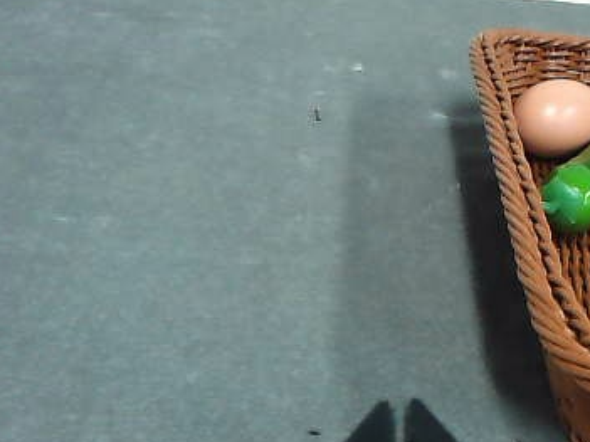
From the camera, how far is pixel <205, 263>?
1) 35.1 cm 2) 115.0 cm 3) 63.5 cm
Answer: 1
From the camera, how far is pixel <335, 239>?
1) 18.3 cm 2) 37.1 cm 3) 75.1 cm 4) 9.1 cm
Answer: 2
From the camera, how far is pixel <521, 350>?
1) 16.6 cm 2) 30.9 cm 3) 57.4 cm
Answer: 2
